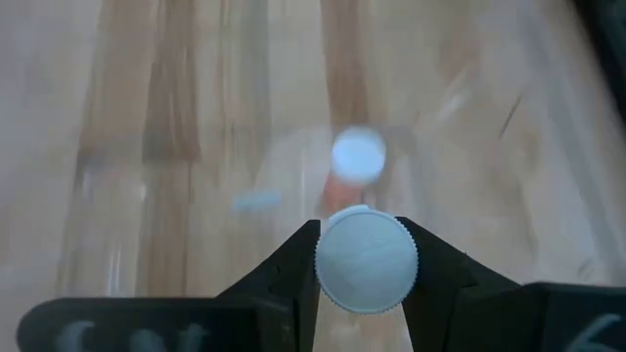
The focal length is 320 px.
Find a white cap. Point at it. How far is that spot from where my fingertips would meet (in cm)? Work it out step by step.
Where the fingertips would meet: pixel (345, 231), depth ≈ 10.9 cm
White cap: pixel (366, 250), depth ≈ 7.9 cm
Ahead = object depth − fingertip depth = 7.9 − 10.9 = -3.0 cm
Right of the fingertips ≈ 0.2 cm
Down from the fingertips ≈ 0.0 cm
Total distance = √(ahead² + right² + down²) = √((-3.0)² + 0.2² + 0.0²) = 3.0 cm
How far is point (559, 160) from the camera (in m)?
0.249
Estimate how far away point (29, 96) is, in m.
0.227
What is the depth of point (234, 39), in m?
0.257
